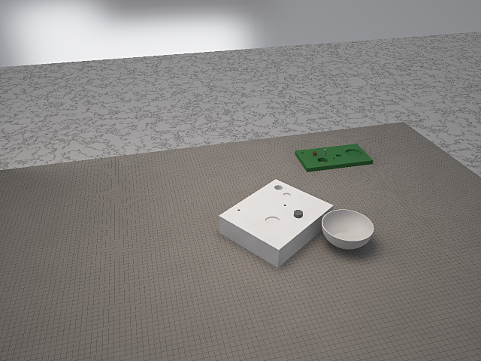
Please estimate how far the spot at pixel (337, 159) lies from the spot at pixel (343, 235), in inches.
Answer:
11 inches
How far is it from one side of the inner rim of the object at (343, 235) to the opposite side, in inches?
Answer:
4 inches
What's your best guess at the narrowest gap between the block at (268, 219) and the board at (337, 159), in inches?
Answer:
5 inches
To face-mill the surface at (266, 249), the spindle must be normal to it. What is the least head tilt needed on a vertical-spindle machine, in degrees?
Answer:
90 deg
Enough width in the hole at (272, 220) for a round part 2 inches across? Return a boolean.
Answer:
False
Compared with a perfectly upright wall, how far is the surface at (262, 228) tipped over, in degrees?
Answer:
89 deg
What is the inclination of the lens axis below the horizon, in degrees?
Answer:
32 deg
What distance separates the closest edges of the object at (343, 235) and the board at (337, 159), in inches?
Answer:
8 inches
